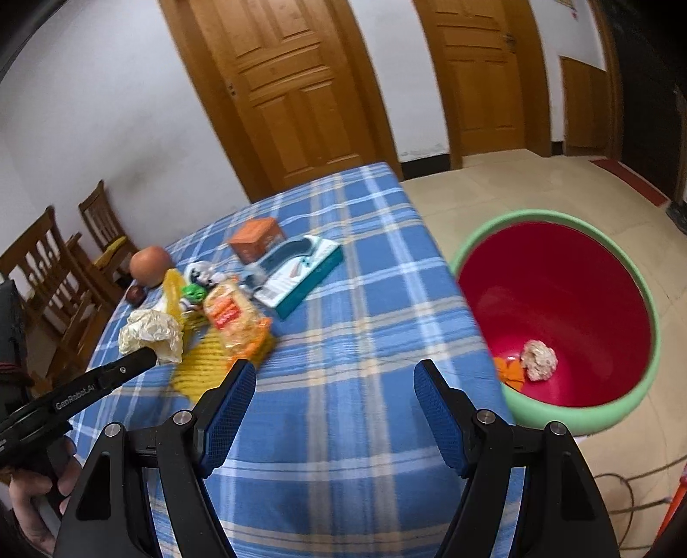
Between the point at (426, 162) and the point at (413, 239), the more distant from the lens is the point at (426, 162).
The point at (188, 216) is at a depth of 63 in.
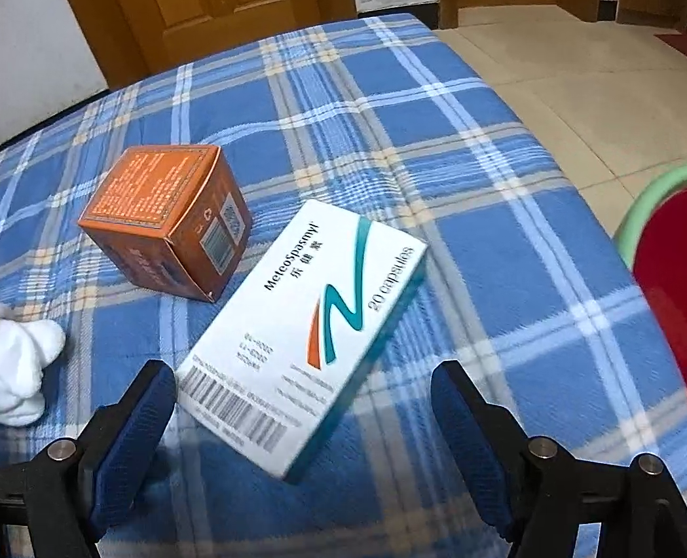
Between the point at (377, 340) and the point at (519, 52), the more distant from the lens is the point at (519, 52).
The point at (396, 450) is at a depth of 5 in.
